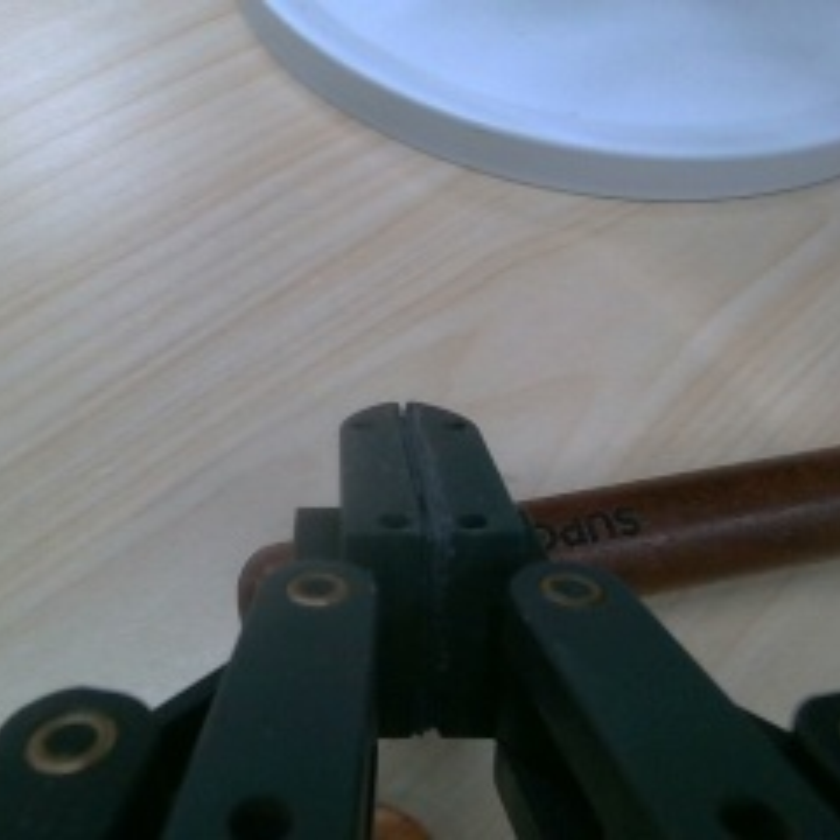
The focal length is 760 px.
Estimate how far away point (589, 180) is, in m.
0.166
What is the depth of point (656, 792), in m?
0.046
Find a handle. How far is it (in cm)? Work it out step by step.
Pixel: (813, 509)
Endpoints: (782, 459), (800, 562)
Size in the image = √((800 - 782)² + (562 - 459)²) = 105 px
Actual size ≈ 1.7 cm
Depth = focal length × actual size / size in the image = 760 × 1.7 / 105 = 12.3 cm
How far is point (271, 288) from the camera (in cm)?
15.7
